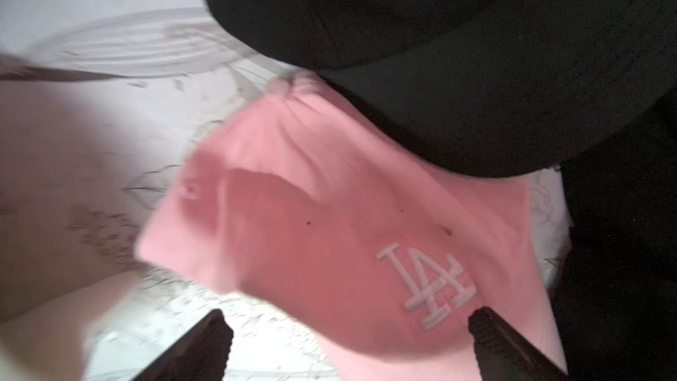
The distance between the lens and the crumpled pink fabric cap seen at [326, 232] is 131 mm.
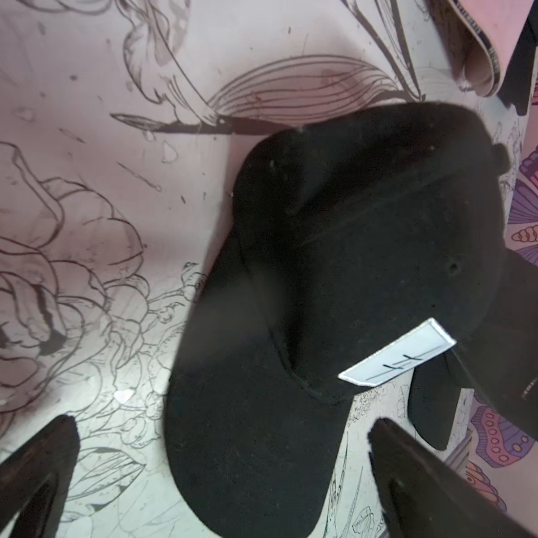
The distance between the lens and the patch cap seen at [345, 261] is 130 mm.
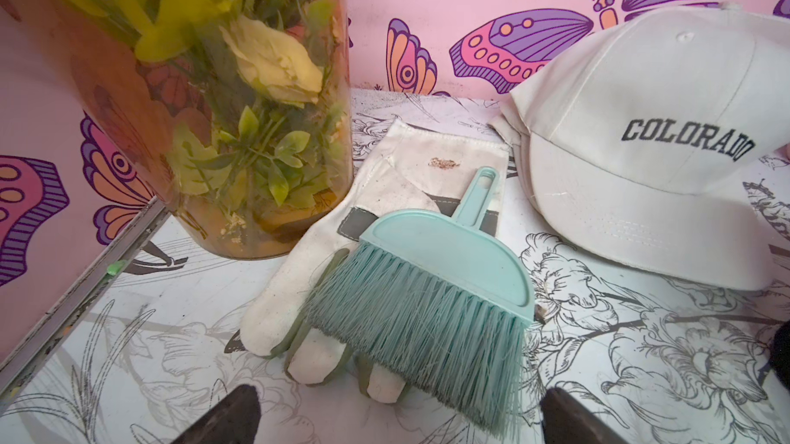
The distance between the lens and the cream cap seen at [651, 140] is 206 mm.
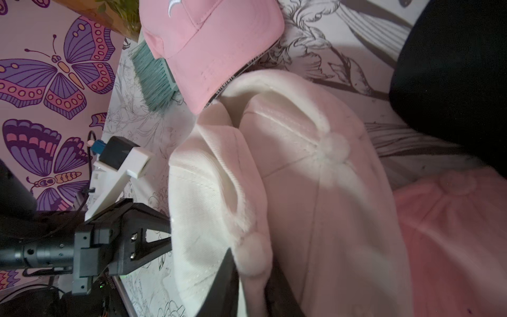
The distance between the lens and the pink cap seen at [214, 46] is 187 mm.
